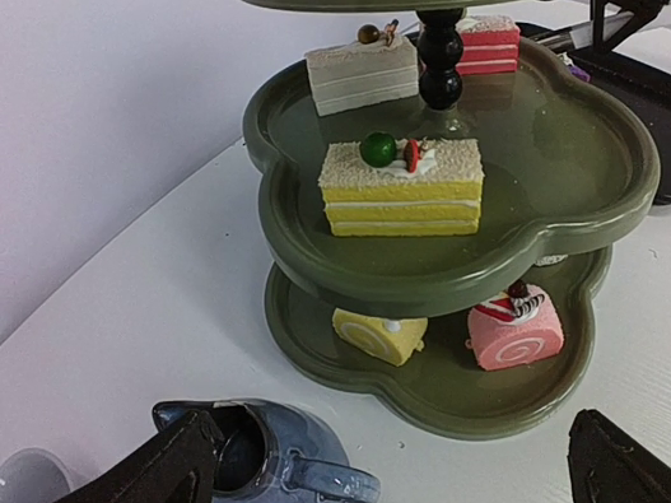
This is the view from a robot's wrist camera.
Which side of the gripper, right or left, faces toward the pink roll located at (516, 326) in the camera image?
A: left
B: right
B
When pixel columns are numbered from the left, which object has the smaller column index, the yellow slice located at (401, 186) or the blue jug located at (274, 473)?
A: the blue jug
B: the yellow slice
A
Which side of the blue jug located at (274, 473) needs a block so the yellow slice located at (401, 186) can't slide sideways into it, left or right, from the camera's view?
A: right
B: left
A
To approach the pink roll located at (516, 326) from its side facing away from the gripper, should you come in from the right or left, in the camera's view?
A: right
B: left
A
